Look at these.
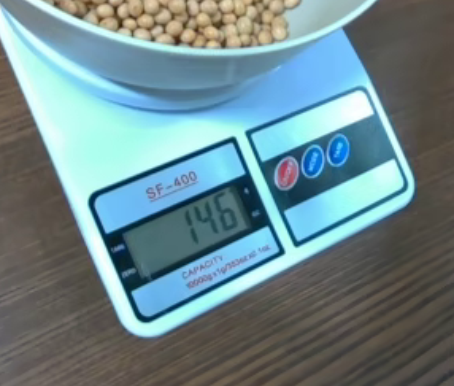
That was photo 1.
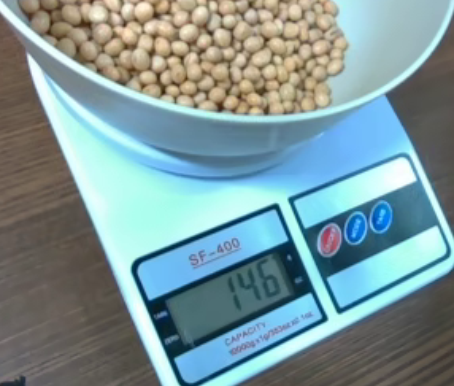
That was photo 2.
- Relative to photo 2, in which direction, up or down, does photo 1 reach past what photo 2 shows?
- down
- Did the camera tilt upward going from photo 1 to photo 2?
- yes
